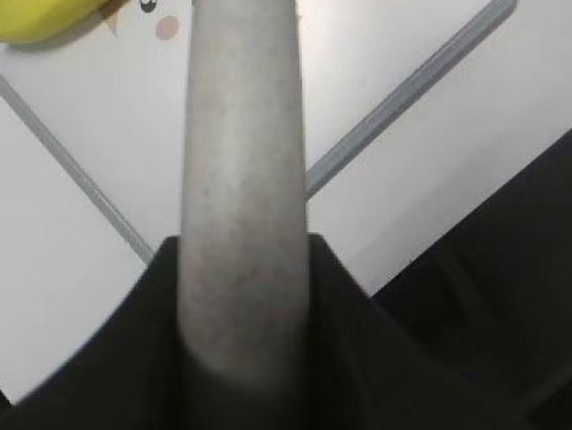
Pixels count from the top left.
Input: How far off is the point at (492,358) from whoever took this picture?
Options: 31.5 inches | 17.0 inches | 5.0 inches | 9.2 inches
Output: 9.2 inches
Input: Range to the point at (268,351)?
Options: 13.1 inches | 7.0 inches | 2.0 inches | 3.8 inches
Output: 3.8 inches
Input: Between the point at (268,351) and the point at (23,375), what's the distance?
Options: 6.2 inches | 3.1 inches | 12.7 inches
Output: 12.7 inches
